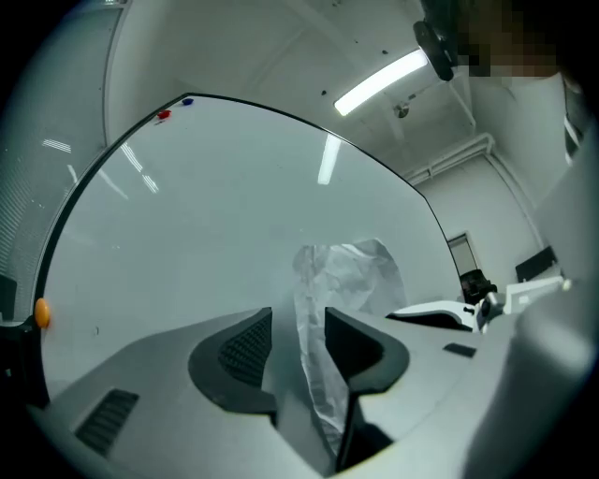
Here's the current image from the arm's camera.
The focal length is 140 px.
How far off is the spot at pixel column 251, row 167 from whoever took this picture? Tell me briefly. -> About 7.0 inches.
Could you work out the distance between the spot at pixel column 216, row 327 and the spot at pixel column 282, row 281? Tell me briefly. -> Around 2.8 inches.
Find the distance between the spot at pixel column 316, row 151 and the camera. Tell me briefly. -> It's roughly 11.1 inches from the lens.
